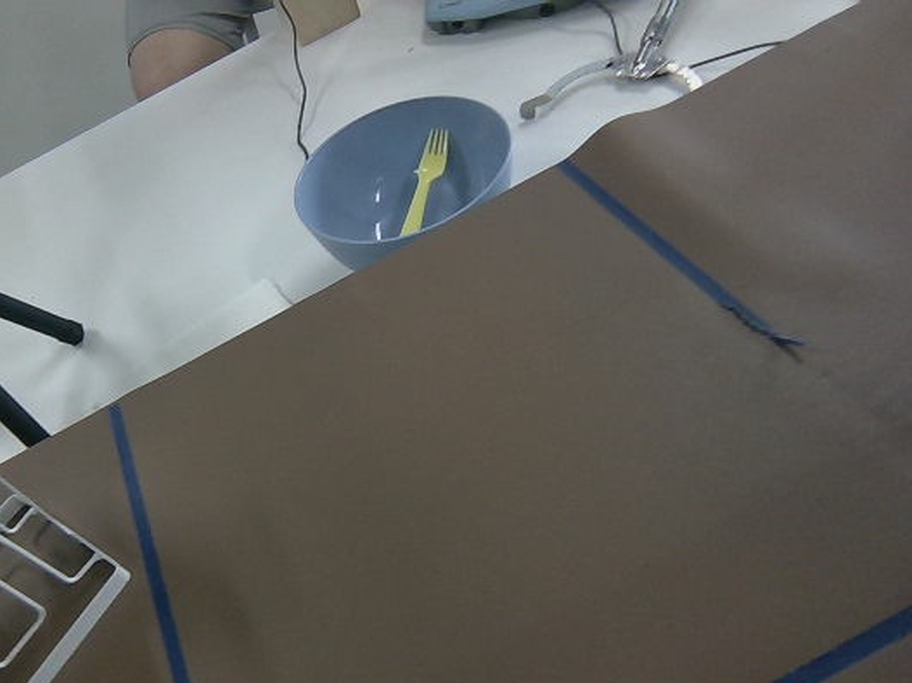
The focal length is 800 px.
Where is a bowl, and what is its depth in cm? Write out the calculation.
Pixel: (355, 185)
Endpoints: (306, 225), (498, 115)
Span in pixels = sqrt((498 - 306)^2 + (225 - 115)^2) = 221 px
True span ≈ 19.2 cm
Distance from the camera = focal length * true span / span in pixels = 800 * 19.2 / 221 = 69.5 cm
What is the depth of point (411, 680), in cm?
42.1
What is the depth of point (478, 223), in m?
0.608
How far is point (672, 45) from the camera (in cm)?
82.6
